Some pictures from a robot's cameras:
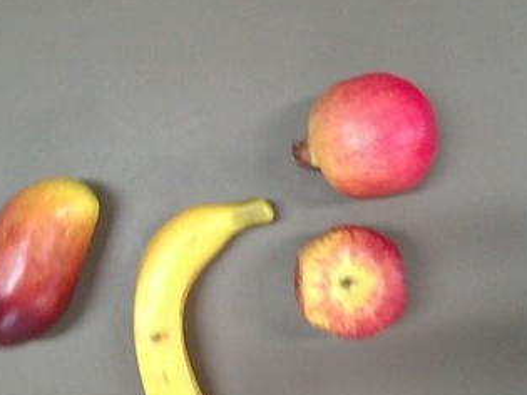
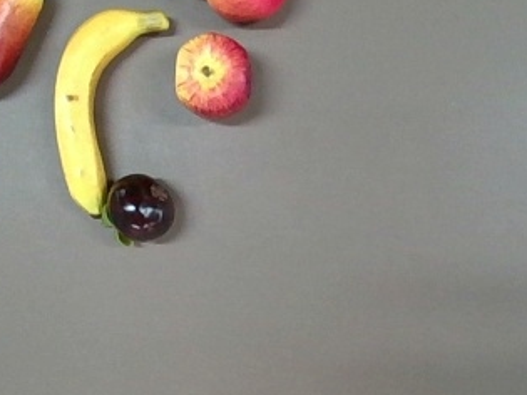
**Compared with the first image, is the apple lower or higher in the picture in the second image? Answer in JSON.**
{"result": "higher"}

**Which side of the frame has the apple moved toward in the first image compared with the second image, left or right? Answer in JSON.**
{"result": "right"}

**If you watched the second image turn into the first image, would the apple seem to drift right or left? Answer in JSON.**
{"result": "right"}

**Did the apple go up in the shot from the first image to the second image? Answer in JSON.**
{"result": "yes"}

